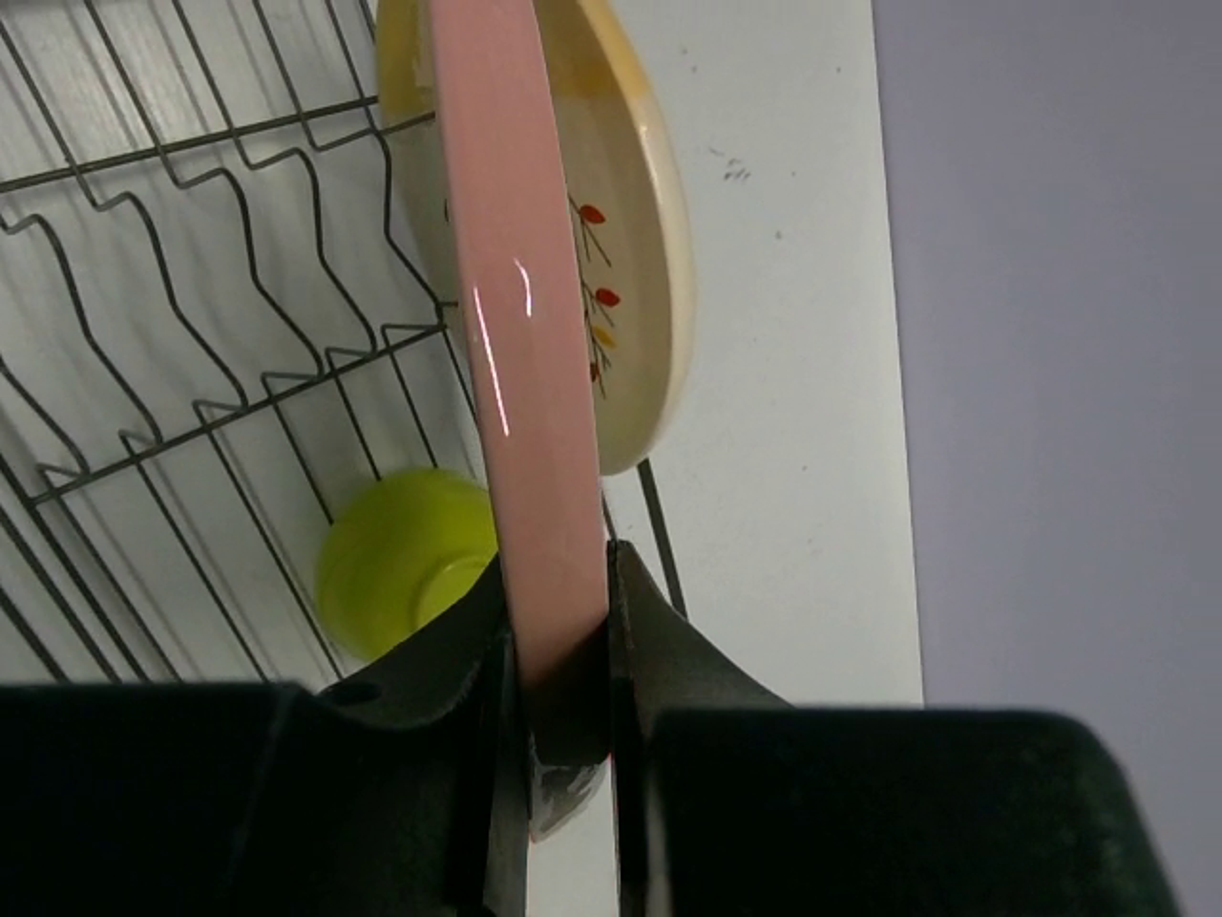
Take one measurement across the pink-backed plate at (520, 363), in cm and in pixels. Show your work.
Real size ≈ 1.5 cm
Edge pixels: (473, 386), (589, 371)
Apparent size = √((589 − 473)² + (386 − 371)²) = 117 px
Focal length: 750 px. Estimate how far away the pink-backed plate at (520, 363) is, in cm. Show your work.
Depth = focal length × real size ÷ apparent size = 750 × 1.5 ÷ 117 = 9.6 cm
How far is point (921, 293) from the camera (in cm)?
63.4
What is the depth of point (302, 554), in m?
0.382
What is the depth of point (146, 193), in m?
0.313
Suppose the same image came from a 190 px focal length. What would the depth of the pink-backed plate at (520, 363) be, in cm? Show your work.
Depth = focal length × real size ÷ apparent size = 190 × 1.5 ÷ 117 = 2.4 cm
